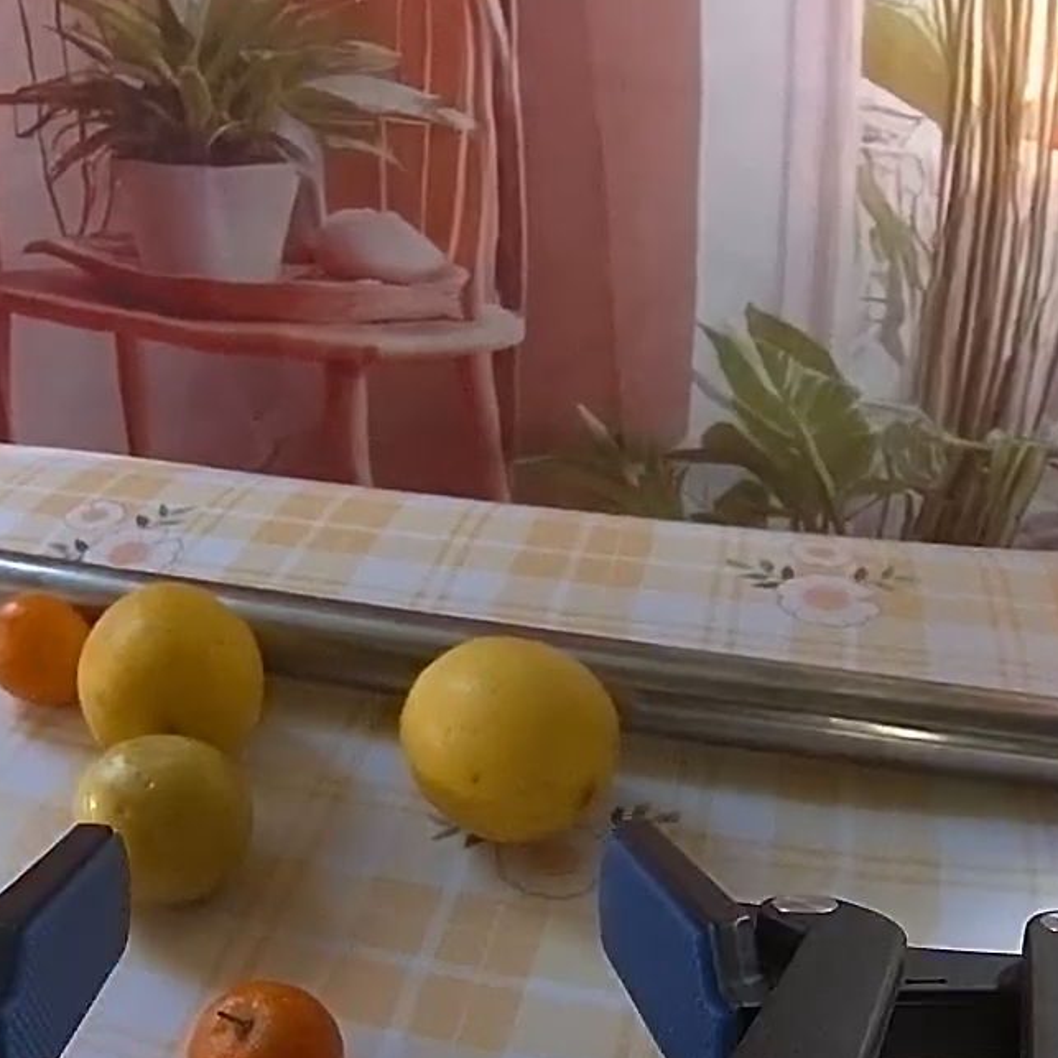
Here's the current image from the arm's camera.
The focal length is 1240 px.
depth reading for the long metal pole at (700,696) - 35.0 cm.
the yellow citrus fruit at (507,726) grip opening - 5.7 cm.
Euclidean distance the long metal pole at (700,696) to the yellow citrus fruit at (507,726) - 7.3 cm.
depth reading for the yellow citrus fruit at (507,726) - 31.1 cm.
